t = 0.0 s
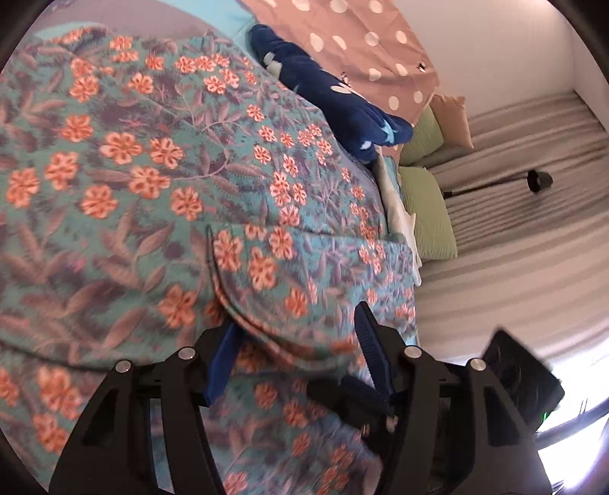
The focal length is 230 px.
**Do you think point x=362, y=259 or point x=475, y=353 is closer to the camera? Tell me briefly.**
Should be point x=362, y=259.

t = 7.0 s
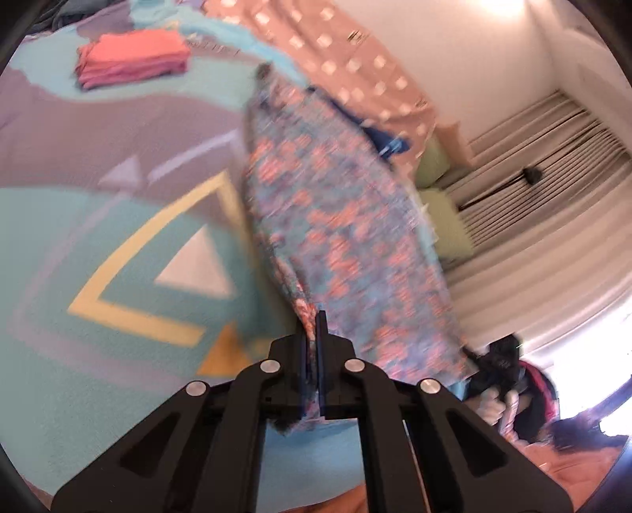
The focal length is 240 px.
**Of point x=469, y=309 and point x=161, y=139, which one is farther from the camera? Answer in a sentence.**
It's point x=469, y=309.

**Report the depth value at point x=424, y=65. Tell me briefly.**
Close to 42.1 in.

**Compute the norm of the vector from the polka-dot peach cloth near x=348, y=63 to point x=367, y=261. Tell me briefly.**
Close to 47.3 in.

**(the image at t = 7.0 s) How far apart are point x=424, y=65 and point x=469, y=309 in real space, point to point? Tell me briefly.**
Roughly 62.6 in.

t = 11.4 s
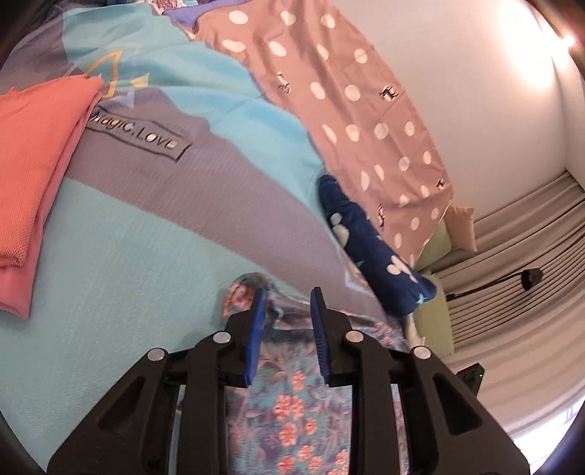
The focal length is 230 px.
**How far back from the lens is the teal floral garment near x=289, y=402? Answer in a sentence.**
The camera is 5.7 in from the teal floral garment near x=289, y=402.

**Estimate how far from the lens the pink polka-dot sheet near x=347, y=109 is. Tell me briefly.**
Roughly 27.7 in.

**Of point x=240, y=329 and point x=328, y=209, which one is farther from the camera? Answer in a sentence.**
Point x=328, y=209 is the more distant one.

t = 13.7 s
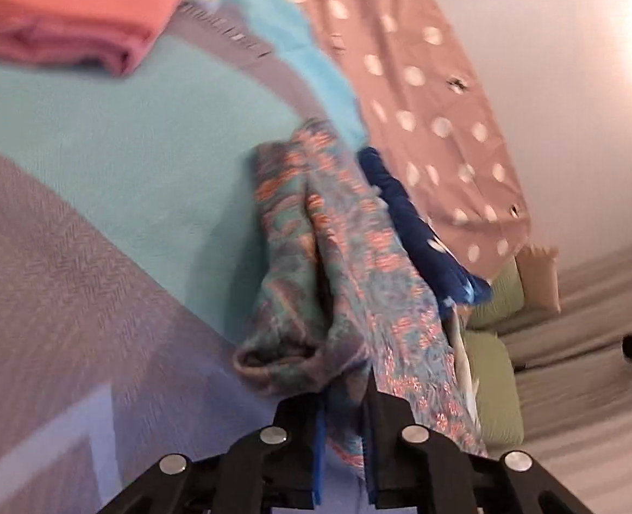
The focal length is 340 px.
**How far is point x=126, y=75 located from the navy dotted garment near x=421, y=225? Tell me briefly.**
approx 21.7 in

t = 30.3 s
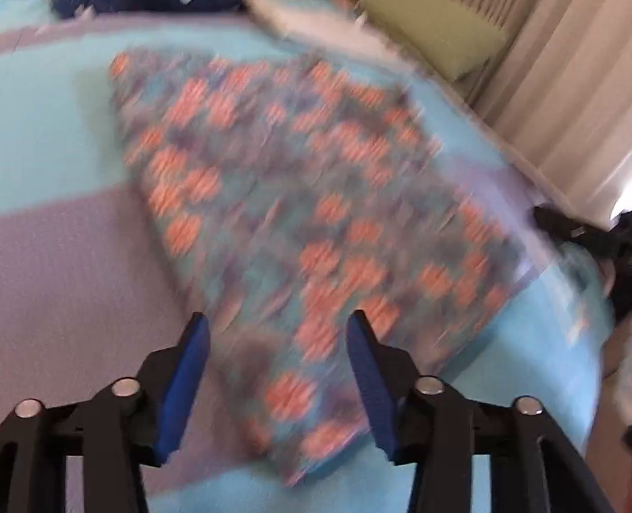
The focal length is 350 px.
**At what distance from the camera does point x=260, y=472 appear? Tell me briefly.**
Approximately 4.4 in.

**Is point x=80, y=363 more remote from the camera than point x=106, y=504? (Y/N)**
Y

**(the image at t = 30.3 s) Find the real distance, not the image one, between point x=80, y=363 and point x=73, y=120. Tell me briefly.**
Somewhere around 6.6 in.

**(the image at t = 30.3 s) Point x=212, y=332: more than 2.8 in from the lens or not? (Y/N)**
Y

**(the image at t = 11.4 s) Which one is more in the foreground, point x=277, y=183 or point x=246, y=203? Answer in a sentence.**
The nearer one is point x=246, y=203.

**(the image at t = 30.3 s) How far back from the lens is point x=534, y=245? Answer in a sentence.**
It's roughly 12.1 in from the lens.

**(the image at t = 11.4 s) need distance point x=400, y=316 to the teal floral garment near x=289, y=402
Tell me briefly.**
Looks like 13.9 in.

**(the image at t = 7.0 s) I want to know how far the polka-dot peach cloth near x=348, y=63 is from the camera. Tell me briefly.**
Looks like 36.9 in.

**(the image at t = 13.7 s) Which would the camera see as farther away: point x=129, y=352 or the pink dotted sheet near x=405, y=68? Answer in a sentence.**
I'd go with the pink dotted sheet near x=405, y=68.

